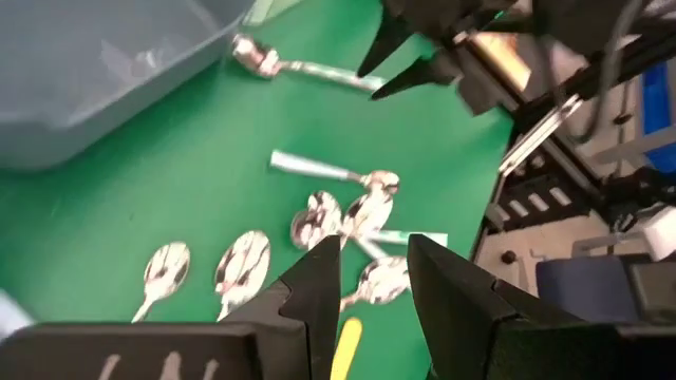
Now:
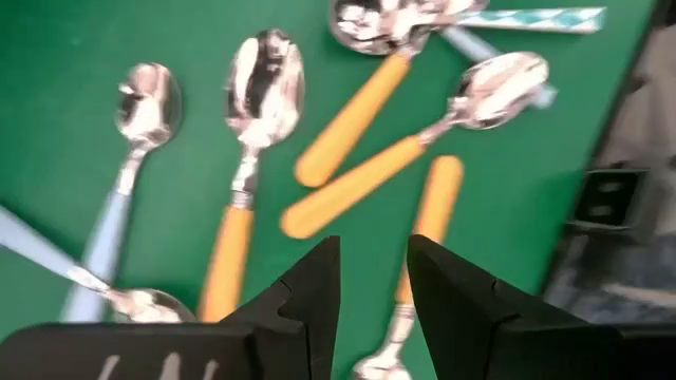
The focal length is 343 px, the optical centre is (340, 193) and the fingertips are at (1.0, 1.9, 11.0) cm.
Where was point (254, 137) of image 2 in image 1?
[231, 298]
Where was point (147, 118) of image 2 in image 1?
[167, 277]
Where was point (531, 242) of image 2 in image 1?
[406, 378]
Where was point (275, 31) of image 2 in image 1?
[259, 231]
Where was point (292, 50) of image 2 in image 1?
[266, 248]
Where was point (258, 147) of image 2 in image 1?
[231, 304]
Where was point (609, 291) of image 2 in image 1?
out of view
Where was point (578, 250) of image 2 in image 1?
out of view
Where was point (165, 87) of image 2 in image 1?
[183, 261]
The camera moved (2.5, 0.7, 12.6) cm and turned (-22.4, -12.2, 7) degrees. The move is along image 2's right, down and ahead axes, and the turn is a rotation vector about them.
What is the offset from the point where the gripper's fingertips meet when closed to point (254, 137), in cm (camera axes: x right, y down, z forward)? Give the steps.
Same point in image 1: (231, 298)
Lens distortion: small
With the camera's turn undone = (231, 298) rotated by (22.4, 12.2, -7) degrees = (315, 166)
Disparity in x = 315 - 254 = 61 px
Pixels from centre = 315 - 340 = -25 px
Depth = (focal length × move right - pixels from centre × move ahead) / disparity = (343 × 2.5 - (-25) × 12.6) / 61 = (857.5 - (-315)) / 61 = 1172.5 / 61 = 19.2 cm
Right of the camera = (x - centre x) × depth / focal length = (254 - 340) × 19.2 / 343 = -4.8 cm
Down from the camera = (y - centre y) × depth / focal length = (137 - 193) × 19.2 / 343 = -3.1 cm
Offset = (right, down, depth) - fingertips = (-4.8, -3.1, 19.2) - (1.0, 1.9, 11.0) = (-5.8, -5.0, 8.2) cm
Between the fingers? no
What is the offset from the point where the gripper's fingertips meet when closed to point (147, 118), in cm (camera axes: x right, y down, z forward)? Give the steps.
Same point in image 1: (167, 277)
Lens distortion: small
With the camera's turn undone = (167, 277) rotated by (22.4, 12.2, -7) degrees = (257, 154)
Disparity in x = 257 - 147 = 110 px
Pixels from centre = 257 - 340 = -83 px
Depth = (focal length × move right - pixels from centre × move ahead) / disparity = (343 × 2.5 - (-83) × 12.6) / 110 = (857.5 - (-1045.8)) / 110 = 1903.3 / 110 = 17.3 cm
Right of the camera = (x - centre x) × depth / focal length = (147 - 340) × 17.3 / 343 = -9.7 cm
Down from the camera = (y - centre y) × depth / focal length = (118 - 193) × 17.3 / 343 = -3.8 cm
Offset = (right, down, depth) - fingertips = (-9.7, -3.8, 17.3) - (1.0, 1.9, 11.0) = (-10.7, -5.7, 6.3) cm
Between the fingers? no
